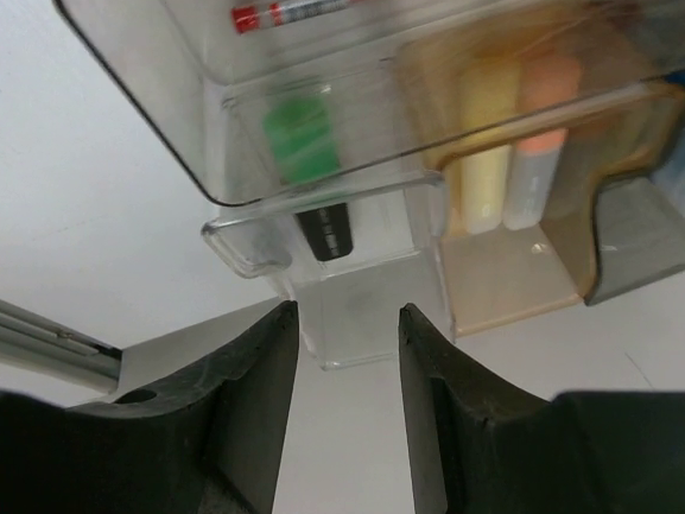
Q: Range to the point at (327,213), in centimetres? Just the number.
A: 23.0
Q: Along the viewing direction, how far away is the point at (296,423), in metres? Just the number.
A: 0.333
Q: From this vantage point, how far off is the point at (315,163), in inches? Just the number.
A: 8.4
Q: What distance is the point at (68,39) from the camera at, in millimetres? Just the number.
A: 155
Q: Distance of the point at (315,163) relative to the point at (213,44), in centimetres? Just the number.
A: 6.7
